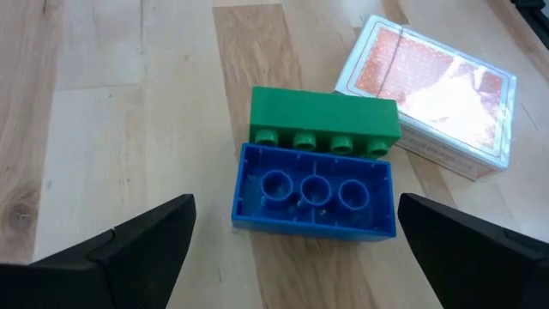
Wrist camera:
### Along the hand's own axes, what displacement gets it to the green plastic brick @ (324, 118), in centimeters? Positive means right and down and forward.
[1.0, -3.1, 1.8]

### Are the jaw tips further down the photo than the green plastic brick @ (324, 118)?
Yes

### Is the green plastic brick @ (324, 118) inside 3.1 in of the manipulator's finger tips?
Yes

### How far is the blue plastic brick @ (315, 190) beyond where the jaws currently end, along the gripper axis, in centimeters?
0.6

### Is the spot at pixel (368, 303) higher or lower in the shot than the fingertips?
Lower

